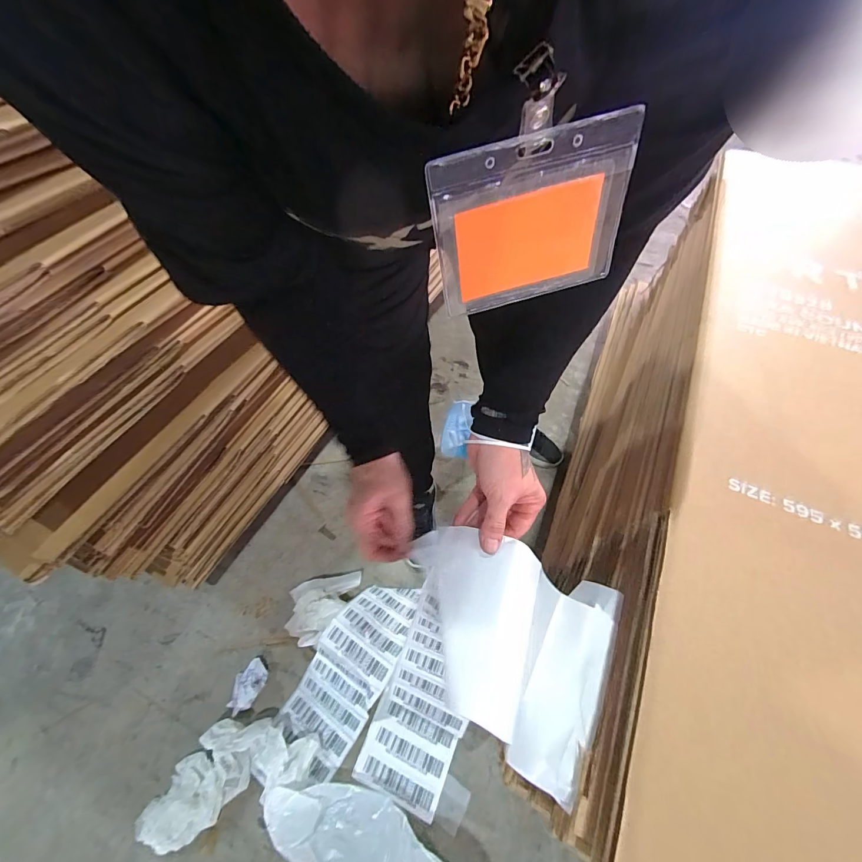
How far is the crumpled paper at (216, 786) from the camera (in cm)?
67.4
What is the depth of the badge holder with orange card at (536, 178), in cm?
18.9
